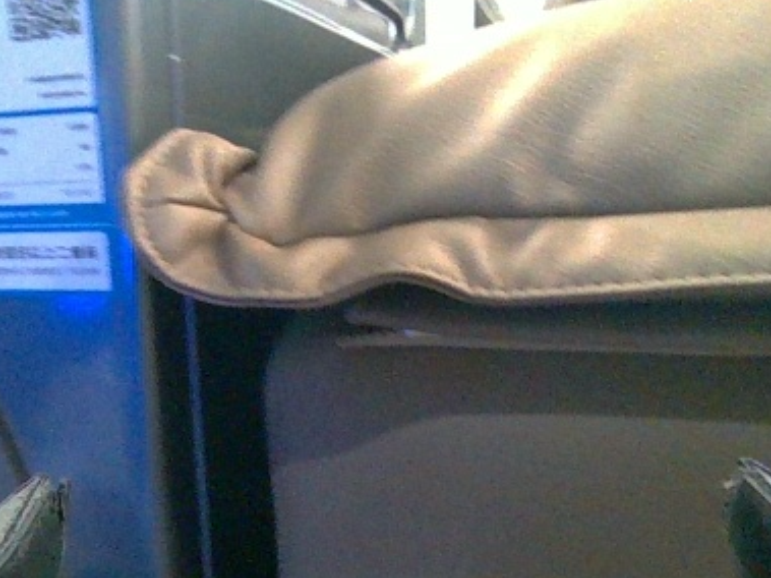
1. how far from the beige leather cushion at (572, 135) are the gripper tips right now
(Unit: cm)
The straight-line distance between the gripper tips and the beige leather cushion is 16.6 cm.
